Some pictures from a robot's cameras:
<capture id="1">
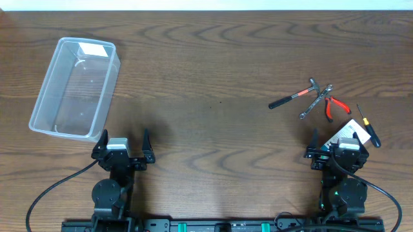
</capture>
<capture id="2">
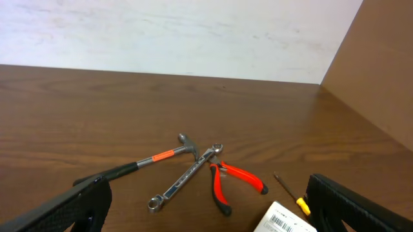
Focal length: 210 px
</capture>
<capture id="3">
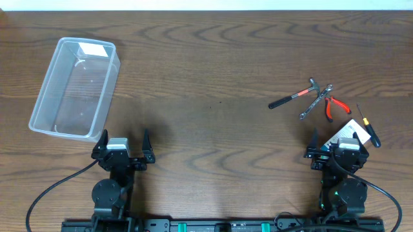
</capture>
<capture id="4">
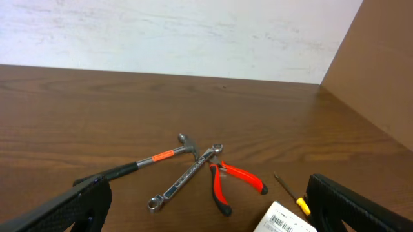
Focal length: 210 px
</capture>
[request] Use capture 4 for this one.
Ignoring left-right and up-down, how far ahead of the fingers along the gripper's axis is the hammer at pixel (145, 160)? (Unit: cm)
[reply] 18.3
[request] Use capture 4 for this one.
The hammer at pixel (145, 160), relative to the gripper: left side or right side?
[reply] left
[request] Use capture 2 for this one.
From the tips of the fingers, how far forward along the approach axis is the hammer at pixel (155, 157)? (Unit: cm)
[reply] 19.1
